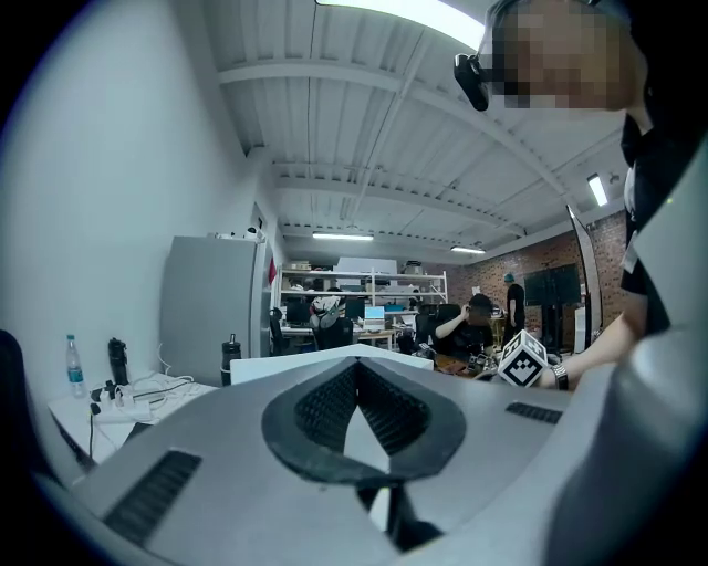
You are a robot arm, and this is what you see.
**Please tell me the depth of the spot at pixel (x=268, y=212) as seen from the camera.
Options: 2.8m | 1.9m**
1.9m

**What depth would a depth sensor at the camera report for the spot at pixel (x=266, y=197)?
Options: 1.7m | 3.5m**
1.7m

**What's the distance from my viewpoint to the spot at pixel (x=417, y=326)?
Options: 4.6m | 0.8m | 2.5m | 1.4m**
2.5m

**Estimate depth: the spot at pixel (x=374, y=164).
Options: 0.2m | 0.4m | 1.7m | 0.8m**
1.7m

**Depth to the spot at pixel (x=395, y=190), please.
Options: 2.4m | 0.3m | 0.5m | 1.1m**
2.4m

